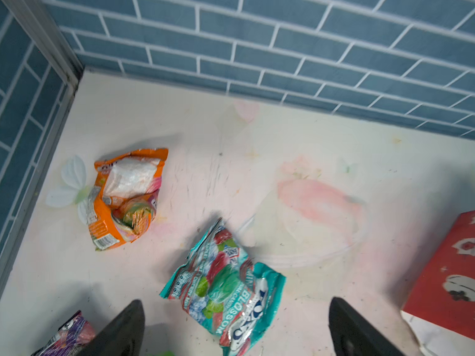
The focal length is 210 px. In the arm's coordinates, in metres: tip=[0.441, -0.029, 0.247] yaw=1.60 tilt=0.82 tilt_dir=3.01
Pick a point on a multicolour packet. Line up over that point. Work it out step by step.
Multicolour packet: at (228, 291)
Spot straight below the gripper: (208, 281)
Offset right in the image ≈ 0.024 m
Offset up in the image ≈ -0.010 m
Image right, in the arm's axes = (cos(yaw), sin(yaw)) = (cos(1.60), sin(1.60)) = (-0.029, 1.000)
Image up, in the arm's axes = (-sin(yaw), cos(yaw)) = (-1.000, -0.029)
Move = offset right × image right + offset up × image up = 0.024 × (-0.029, 1.000) + (-0.010) × (-1.000, -0.029) = (0.009, 0.024) m
Goal = tip + move = (0.441, -0.029) + (0.009, 0.024) = (0.450, -0.005) m
Distance to move = √(0.009² + 0.024²) = 0.026 m
Lined up to begin with (within 0.02 m)? 0.026 ≥ 0.02, so no
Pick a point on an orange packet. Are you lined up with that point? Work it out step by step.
Orange packet: at (108, 233)
Spot straight below the gripper: (208, 281)
Offset right in the image ≈ -0.131 m
Offset up in the image ≈ 0.056 m
Image right, in the arm's axes = (cos(yaw), sin(yaw)) = (cos(1.60), sin(1.60)) = (-0.029, 1.000)
Image up, in the arm's axes = (-sin(yaw), cos(yaw)) = (-1.000, -0.029)
Move = offset right × image right + offset up × image up = -0.131 × (-0.029, 1.000) + 0.056 × (-1.000, -0.029) = (-0.052, -0.133) m
Goal = tip + move = (0.441, -0.029) + (-0.052, -0.133) = (0.389, -0.162) m
Distance to move = √((-0.052)² + (-0.133)²) = 0.143 m
Lined up (within 0.02 m)? 0.143 ≥ 0.02, so no
